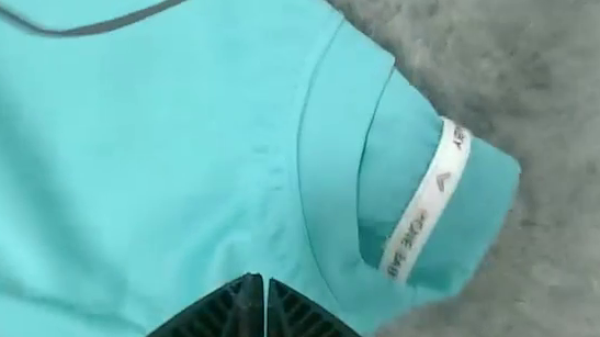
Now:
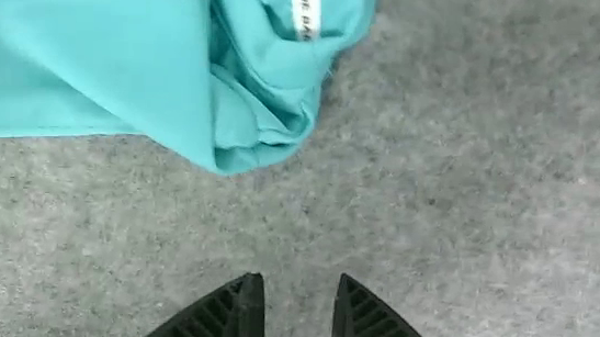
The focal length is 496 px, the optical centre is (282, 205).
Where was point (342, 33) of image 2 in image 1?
[428, 276]
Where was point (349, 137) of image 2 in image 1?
out of view
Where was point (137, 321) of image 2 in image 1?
out of view
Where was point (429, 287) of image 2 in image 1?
out of view
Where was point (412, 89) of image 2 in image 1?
[451, 329]
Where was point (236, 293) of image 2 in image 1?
on the gripper
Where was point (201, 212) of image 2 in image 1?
out of view
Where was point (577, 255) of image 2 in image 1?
out of view
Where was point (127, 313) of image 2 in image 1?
out of view
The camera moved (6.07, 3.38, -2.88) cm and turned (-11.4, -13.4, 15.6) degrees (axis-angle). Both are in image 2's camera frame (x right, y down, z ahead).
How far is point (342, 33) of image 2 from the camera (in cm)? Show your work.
Match in image 1: (428, 276)
Lens distortion: small
Without the rotation = (428, 276) rotated by (11.4, 13.4, -15.6) degrees = (567, 117)
Disparity in x = 567 - 342 = 225 px
Pixels from centre = 567 - 282 = 285 px
Depth = (focal length * move right - pixels from centre * move ahead) / disparity = (496 * 6.07 - 285 * (-2.88)) / 225 = (3010.72 - (-820.8)) / 225 = 3831.52 / 225 = 17.0 cm
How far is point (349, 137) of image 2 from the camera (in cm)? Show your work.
Match in image 1: out of view, so can't triangulate
Depth ≈ 21.4 cm
